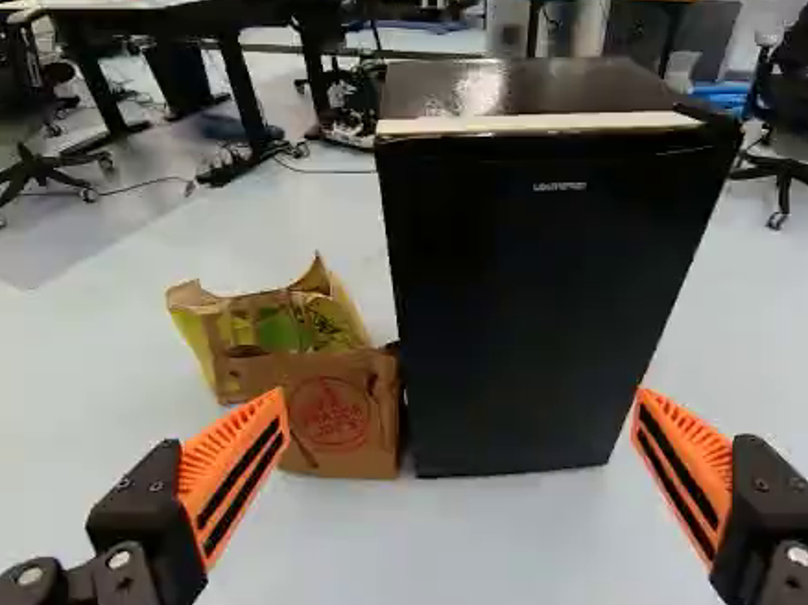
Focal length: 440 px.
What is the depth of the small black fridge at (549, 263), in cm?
63.7
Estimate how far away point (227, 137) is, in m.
2.603
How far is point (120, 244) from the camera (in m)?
1.757
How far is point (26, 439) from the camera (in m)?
1.067
